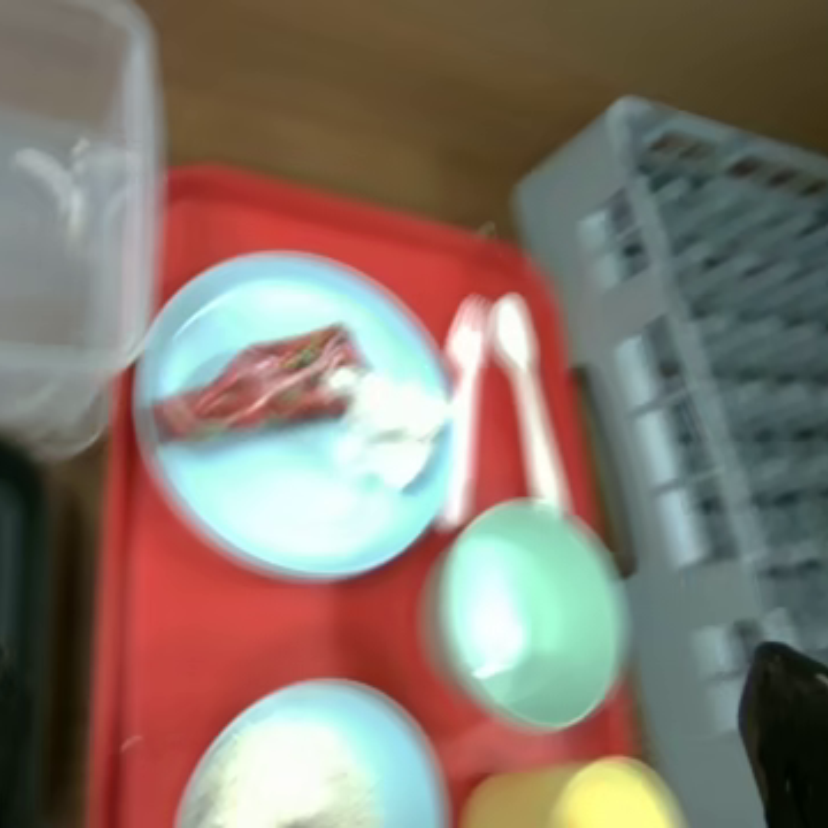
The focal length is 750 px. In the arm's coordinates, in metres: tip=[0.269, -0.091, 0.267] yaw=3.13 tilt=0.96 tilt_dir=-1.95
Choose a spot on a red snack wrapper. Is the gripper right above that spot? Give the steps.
Red snack wrapper: pixel (270, 389)
Spot straight below the gripper: (91, 720)
Error right in the picture ≈ 0.062 m
Error up in the picture ≈ 0.163 m
Picture right, in the arm's axes = (cos(yaw), sin(yaw)) = (cos(3.13), sin(3.13)) = (-1.000, 0.012)
Picture up, in the arm's axes = (-sin(yaw), cos(yaw)) = (-0.012, -1.000)
Move = error right · picture right + error up · picture up = 0.062 · (-1.000, 0.012) + 0.163 · (-0.012, -1.000) = (-0.064, -0.162) m
New position = tip + move = (0.269, -0.091) + (-0.064, -0.162) = (0.205, -0.253) m
Length of the move = √((-0.064)² + (-0.162)²) = 0.174 m
Lined up (within 0.02 m)? 0.174 ≥ 0.02, so no
